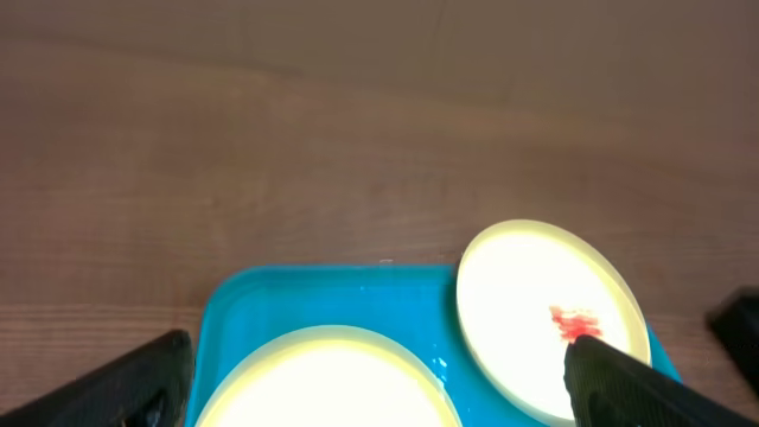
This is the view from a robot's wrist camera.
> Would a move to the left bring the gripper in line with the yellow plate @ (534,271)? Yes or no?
No
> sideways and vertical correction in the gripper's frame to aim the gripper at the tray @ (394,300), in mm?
right: 12, then down: 155
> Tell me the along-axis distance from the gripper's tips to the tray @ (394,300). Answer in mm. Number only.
214
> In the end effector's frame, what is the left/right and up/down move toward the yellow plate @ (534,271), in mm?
right: 155, then down: 151
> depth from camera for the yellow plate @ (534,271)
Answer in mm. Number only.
390
